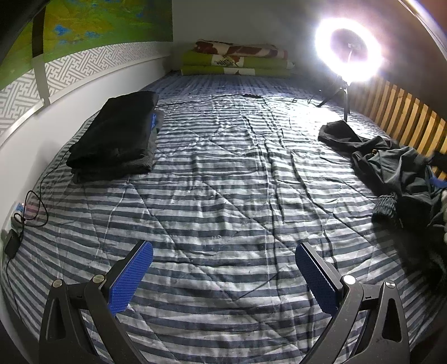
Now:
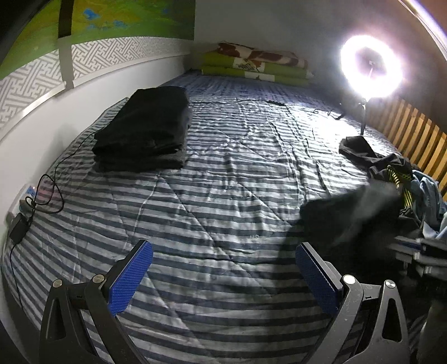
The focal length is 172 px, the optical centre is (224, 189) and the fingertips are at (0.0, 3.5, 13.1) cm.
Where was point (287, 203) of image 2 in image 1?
[254, 199]
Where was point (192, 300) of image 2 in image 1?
[154, 303]
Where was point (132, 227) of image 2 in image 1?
[103, 234]
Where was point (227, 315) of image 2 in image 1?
[188, 319]
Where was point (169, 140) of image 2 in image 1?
[132, 147]
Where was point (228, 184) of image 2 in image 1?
[192, 185]
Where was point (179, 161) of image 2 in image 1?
[146, 166]
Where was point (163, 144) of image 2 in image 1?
[126, 151]
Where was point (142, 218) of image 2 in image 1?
[111, 225]
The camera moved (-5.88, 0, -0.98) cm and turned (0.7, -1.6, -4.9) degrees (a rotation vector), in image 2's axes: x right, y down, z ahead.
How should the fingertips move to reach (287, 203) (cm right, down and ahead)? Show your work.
Same point in image 1: (254, 199)
Lens distortion: too large to triangulate
Depth by eye ≈ 30.8 cm
Right of the camera ≈ 12.0 cm
Down from the camera ≈ 2.6 cm
Offset = (right, down, depth) - fingertips = (12.0, 2.6, 30.8) - (0.0, 3.5, 13.1) = (12.0, -0.9, 17.7) cm
Between the fingers? no
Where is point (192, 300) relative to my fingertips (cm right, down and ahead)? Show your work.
Same point in image 1: (154, 303)
Lens distortion: too large to triangulate
Depth by eye ≈ 19.0 cm
Right of the camera ≈ -4.2 cm
Down from the camera ≈ 14.5 cm
Offset = (right, down, depth) - fingertips = (-4.2, 14.5, 19.0) - (0.0, 3.5, 13.1) = (-4.2, 11.0, 5.9) cm
Between the fingers? no
